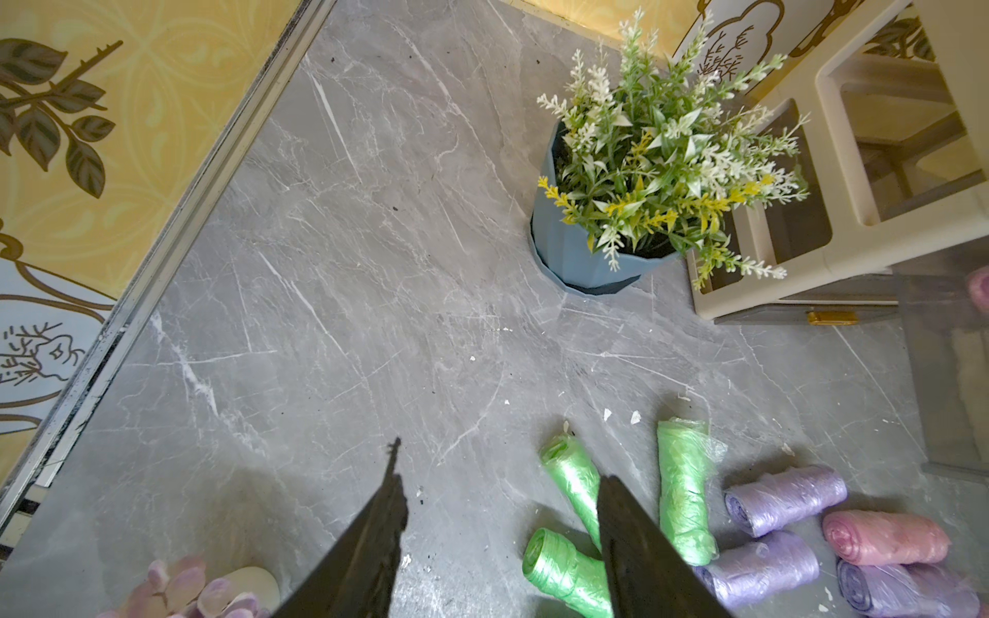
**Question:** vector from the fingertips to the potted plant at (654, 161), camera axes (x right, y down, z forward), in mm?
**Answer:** [99, -132, 123]

